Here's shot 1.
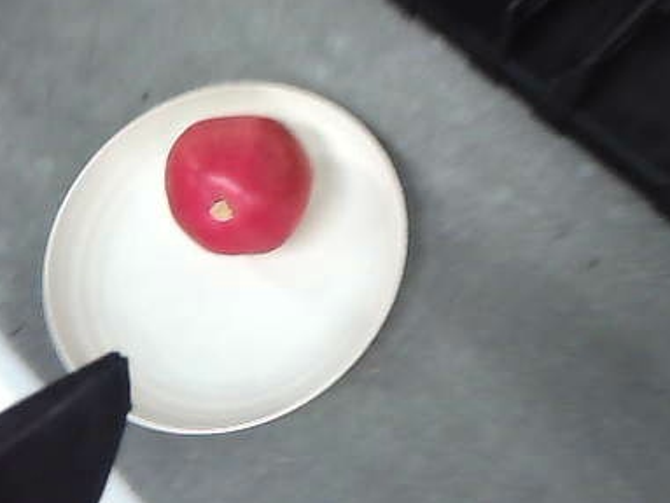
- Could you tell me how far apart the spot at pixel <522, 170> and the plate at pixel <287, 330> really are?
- Roughly 16.3 cm.
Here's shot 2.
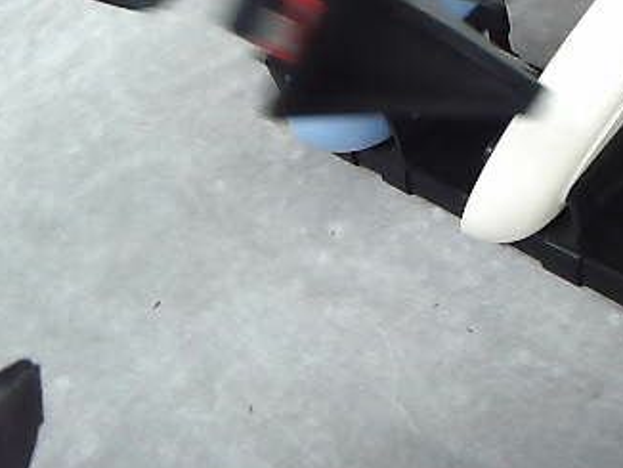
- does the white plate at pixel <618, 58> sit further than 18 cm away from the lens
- Yes
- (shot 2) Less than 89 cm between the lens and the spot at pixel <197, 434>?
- Yes
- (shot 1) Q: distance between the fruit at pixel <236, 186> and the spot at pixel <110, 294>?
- Looks like 11.9 cm.
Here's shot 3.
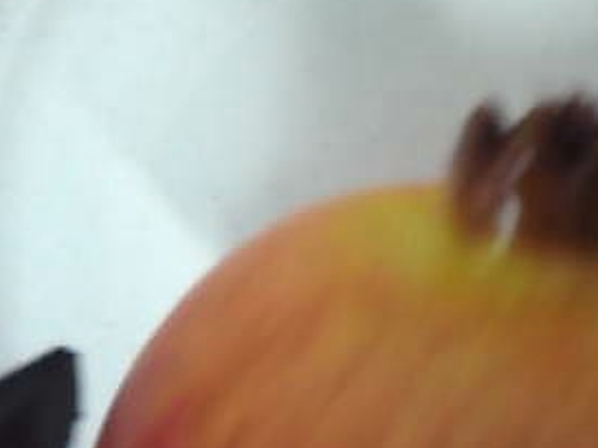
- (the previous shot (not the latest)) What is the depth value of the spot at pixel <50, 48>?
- 79.8 cm from the camera.
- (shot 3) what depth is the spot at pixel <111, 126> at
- Its depth is about 14.6 cm.
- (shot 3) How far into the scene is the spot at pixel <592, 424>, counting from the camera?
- The depth is 8.2 cm.
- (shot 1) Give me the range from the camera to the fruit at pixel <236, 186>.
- Approximately 39.9 cm.
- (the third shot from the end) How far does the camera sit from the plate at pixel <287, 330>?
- Depth: 45.1 cm.
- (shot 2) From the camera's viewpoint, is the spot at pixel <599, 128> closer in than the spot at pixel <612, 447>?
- Yes
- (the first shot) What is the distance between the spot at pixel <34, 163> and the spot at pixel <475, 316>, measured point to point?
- Roughly 28.9 cm in a straight line.
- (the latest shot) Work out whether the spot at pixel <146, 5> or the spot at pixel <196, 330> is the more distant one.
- The spot at pixel <146, 5>, I'd say.
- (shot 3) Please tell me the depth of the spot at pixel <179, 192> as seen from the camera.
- That's 14.7 cm.
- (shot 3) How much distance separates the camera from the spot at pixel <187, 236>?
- 14.9 cm.
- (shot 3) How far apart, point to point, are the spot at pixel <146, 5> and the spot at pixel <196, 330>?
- About 5.8 cm, straight-line.
